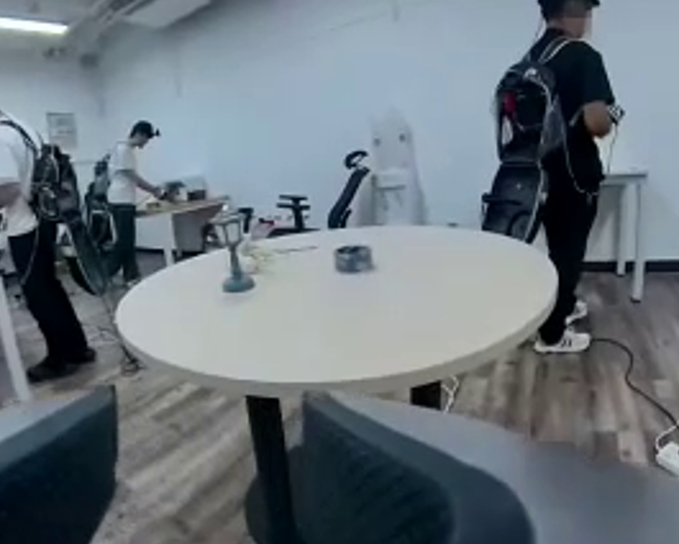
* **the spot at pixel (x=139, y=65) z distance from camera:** 4.28 meters
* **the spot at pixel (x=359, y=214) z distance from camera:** 3.54 meters
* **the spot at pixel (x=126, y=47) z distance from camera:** 4.29 meters
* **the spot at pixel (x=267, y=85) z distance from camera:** 3.61 meters
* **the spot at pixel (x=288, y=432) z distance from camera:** 1.58 meters
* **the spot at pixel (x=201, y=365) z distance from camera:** 0.55 meters
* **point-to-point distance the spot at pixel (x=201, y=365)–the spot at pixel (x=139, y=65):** 5.34 meters
